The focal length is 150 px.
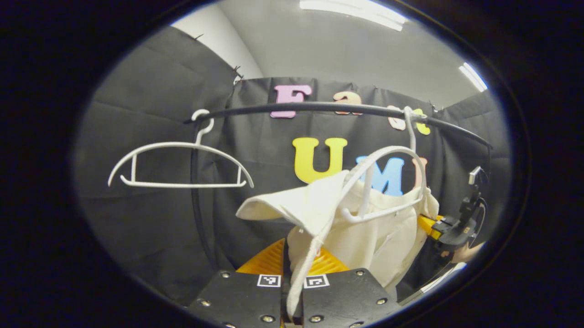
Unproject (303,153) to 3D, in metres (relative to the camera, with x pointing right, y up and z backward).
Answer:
(0.084, 0.102, -0.957)

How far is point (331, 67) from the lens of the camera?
1.940m

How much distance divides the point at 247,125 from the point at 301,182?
0.657 metres

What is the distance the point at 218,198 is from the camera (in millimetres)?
953

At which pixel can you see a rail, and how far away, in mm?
(319, 108), 223 mm

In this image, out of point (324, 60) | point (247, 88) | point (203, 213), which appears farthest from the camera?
point (324, 60)

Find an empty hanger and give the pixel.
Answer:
[178, 166]

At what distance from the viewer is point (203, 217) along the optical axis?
857mm

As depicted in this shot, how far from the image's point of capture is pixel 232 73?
111.0 centimetres

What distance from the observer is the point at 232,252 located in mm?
889

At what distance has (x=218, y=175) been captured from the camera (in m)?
0.993

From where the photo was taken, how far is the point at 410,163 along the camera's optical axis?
80.5 centimetres

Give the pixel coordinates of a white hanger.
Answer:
(388, 182)

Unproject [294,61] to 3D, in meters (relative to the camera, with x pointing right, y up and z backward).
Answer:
(0.062, 2.132, -1.938)

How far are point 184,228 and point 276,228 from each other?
61.2 cm

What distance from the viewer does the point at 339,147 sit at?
920 mm

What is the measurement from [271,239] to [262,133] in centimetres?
86.7

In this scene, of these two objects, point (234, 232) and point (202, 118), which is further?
point (234, 232)

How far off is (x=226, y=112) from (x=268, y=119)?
2.766ft

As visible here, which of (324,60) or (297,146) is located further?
(324,60)
